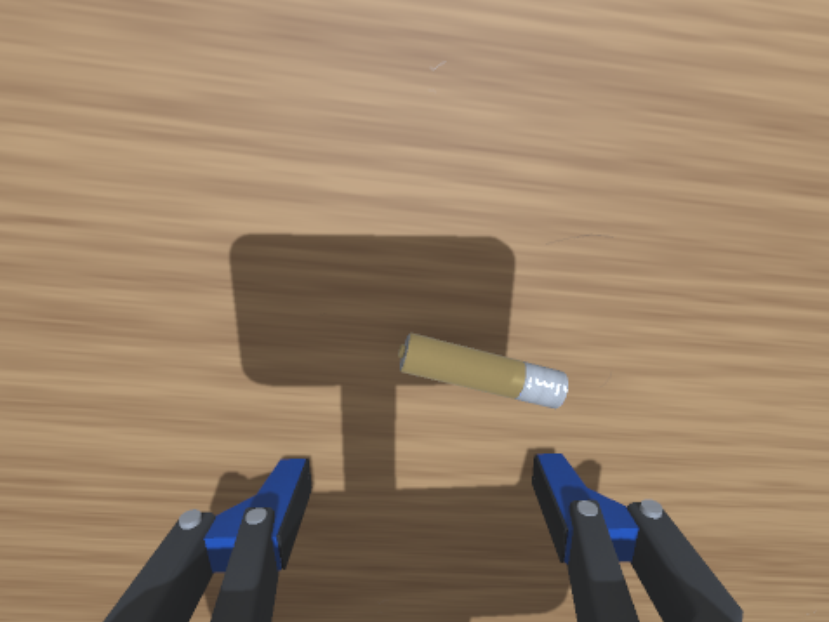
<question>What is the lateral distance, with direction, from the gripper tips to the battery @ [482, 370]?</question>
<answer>right by 0.015 m</answer>
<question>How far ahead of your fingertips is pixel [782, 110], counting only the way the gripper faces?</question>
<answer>0.008 m</answer>
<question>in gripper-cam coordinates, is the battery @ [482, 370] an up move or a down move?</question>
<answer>up</answer>
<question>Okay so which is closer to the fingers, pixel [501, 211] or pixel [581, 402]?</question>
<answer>pixel [581, 402]</answer>
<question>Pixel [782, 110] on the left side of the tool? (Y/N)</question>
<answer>N</answer>
